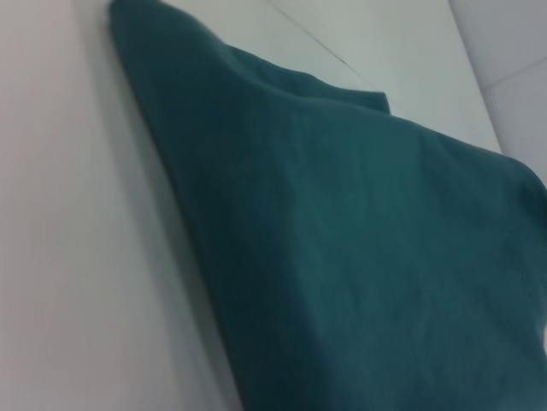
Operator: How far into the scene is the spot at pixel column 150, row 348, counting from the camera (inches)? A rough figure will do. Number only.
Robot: 7
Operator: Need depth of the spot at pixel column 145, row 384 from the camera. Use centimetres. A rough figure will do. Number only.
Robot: 16
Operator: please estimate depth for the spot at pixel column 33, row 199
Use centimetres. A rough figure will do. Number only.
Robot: 16
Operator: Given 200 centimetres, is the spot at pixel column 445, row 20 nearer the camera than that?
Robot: yes
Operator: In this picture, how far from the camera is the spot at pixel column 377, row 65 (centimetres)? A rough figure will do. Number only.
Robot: 46
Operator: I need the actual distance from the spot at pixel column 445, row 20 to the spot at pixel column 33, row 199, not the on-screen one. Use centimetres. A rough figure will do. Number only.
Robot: 77
